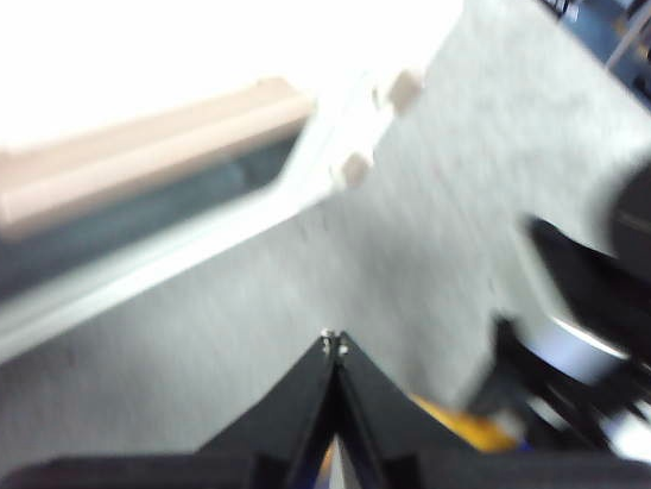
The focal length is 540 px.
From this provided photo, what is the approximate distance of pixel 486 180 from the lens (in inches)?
22.62

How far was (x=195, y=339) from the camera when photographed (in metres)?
0.367

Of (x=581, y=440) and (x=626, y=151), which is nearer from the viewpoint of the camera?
(x=581, y=440)

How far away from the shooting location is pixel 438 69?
25.70 inches

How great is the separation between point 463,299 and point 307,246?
149 mm

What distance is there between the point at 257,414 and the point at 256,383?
286mm

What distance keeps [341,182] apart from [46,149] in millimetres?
263

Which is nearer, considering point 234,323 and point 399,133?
point 234,323

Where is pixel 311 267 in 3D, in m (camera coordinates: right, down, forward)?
(-0.011, 0.018, 0.433)

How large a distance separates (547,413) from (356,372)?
0.195 m

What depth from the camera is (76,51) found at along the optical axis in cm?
18.1

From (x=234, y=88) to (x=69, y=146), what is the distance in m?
0.075

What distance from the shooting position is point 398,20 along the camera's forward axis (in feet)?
0.942

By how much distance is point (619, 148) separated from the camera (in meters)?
0.713

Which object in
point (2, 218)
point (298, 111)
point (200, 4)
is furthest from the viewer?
point (298, 111)

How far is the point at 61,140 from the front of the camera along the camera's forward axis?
18.6 cm

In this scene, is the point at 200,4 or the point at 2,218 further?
the point at 200,4

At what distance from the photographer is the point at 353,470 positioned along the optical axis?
99mm

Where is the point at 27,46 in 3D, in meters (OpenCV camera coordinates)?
(-0.093, -0.062, 0.171)

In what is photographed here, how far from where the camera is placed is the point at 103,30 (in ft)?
0.607

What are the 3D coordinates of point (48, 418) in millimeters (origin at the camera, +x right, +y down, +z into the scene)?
(-158, 99, 312)

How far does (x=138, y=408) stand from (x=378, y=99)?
0.243m

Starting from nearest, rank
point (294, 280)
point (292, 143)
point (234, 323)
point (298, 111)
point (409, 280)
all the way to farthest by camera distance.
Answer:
point (298, 111), point (292, 143), point (234, 323), point (294, 280), point (409, 280)
